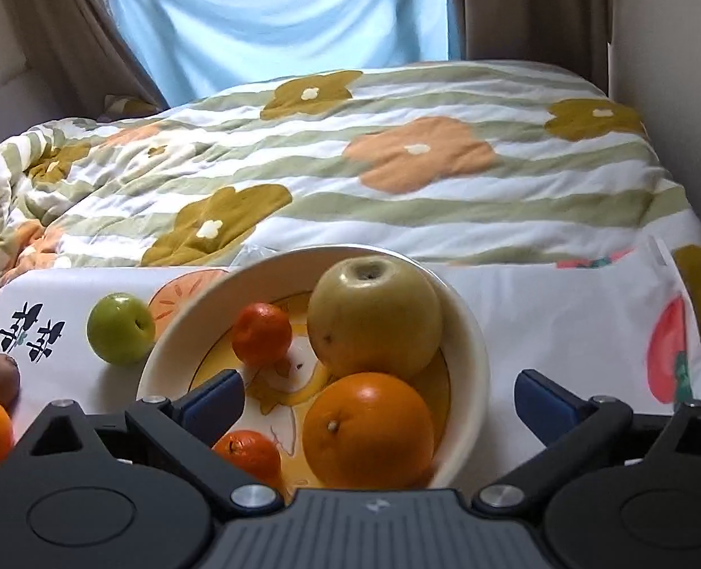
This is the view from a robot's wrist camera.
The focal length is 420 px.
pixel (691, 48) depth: 0.57 m
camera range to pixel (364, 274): 0.22 m
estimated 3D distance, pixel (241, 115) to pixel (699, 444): 1.22 m
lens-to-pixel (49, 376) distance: 0.30 m
